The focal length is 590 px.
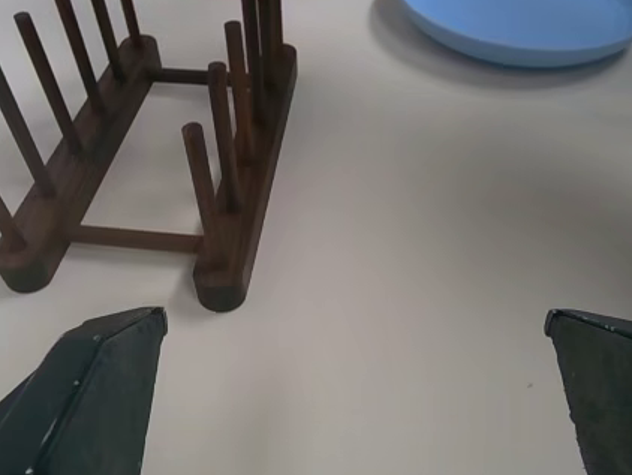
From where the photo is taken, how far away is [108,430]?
7.2 cm

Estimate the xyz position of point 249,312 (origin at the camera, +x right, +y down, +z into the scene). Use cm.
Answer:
(-3.0, 3.3, 25.9)

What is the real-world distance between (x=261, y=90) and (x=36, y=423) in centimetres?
25.5

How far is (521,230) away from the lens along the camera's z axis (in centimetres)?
29.1

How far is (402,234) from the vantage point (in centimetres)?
28.9

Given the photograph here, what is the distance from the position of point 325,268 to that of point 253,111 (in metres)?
0.091

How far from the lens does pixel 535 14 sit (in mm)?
424

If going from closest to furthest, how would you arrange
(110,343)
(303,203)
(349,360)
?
(110,343)
(349,360)
(303,203)

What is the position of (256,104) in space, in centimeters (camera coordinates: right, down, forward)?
(-3.0, -6.7, 30.3)

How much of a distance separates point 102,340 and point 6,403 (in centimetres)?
1.4

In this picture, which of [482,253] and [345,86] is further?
[345,86]

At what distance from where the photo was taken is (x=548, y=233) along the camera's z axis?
0.289m

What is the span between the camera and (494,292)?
264 mm

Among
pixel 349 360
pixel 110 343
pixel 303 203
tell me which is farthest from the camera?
pixel 303 203

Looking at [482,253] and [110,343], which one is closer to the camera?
[110,343]

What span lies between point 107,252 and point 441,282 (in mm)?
157

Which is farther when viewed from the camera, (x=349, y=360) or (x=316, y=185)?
(x=316, y=185)

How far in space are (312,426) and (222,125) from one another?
0.438 ft

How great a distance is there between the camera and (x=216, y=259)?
25.3cm

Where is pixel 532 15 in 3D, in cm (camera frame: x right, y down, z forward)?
(15.0, -15.4, 42.3)

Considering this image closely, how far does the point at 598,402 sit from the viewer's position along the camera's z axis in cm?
8.7

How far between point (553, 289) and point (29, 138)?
24.5cm

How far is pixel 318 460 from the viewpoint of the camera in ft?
0.697
